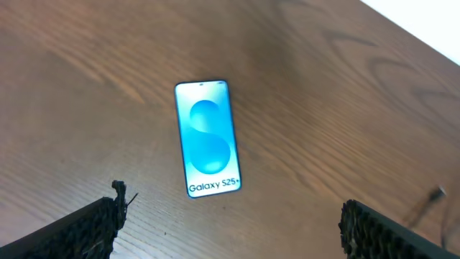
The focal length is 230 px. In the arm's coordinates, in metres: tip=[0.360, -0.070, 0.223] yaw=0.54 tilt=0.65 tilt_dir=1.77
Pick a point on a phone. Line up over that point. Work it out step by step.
Phone: pixel (208, 141)
Spot straight below the gripper: (188, 178)
Gap right in the picture ≈ 0.025 m
Gap up in the picture ≈ 0.051 m
Picture right, in the arm's axes = (cos(yaw), sin(yaw)) = (cos(0.54), sin(0.54)) = (0.858, 0.514)
Picture up, in the arm's axes = (-sin(yaw), cos(yaw)) = (-0.514, 0.858)
Move = gap right × picture right + gap up × picture up = 0.025 × (0.858, 0.514) + 0.051 × (-0.514, 0.858) = (-0.005, 0.057) m
Goal = tip + move = (0.360, -0.070) + (-0.005, 0.057) = (0.355, -0.013) m
Distance to move = √((-0.005)² + 0.057²) = 0.057 m
Lined up before the move (within 0.02 m)? 0.057 ≥ 0.02, so no
